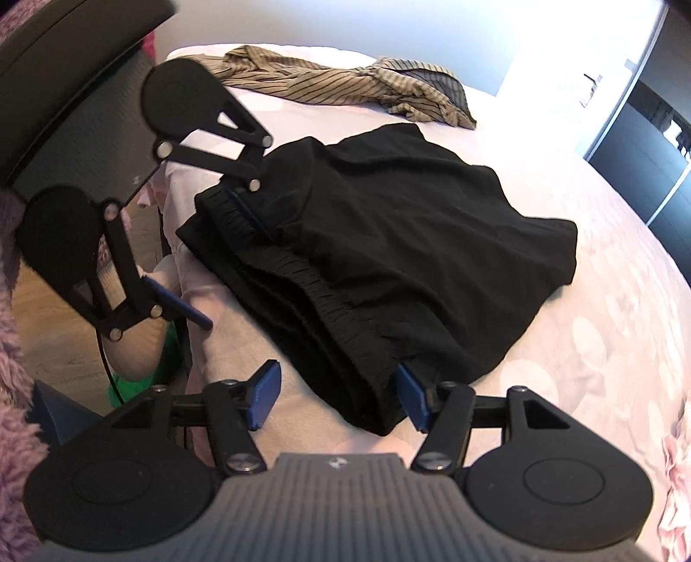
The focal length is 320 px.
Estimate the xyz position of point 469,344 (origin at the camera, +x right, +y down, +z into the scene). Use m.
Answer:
(0.089, 0.037, 0.210)

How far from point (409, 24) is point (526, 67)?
1.263m

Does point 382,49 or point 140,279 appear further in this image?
point 382,49

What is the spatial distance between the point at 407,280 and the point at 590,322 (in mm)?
289

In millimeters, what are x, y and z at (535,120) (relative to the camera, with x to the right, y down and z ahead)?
(1050, -920, 1336)

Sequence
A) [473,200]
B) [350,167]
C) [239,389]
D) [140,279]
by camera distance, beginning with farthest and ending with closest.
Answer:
1. [473,200]
2. [350,167]
3. [140,279]
4. [239,389]

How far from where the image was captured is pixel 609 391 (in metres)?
0.248

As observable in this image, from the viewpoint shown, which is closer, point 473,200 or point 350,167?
point 350,167

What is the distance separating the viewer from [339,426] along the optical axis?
0.172 metres

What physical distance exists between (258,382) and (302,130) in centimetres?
36.0

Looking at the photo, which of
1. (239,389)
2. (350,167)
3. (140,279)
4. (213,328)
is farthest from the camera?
(350,167)

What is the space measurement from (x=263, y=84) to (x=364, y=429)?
497 mm

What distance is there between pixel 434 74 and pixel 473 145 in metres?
0.173

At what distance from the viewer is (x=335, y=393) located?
0.569 feet

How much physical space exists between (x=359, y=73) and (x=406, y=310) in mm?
467

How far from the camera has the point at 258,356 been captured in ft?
0.601

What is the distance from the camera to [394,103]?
49.6 centimetres

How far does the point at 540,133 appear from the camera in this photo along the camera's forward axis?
105.9cm

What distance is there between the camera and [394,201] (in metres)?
0.271

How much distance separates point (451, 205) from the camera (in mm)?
296

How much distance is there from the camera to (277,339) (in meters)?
0.188

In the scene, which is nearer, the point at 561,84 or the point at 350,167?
the point at 350,167

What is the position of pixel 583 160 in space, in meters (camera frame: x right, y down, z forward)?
(1.195, -0.645, 1.167)
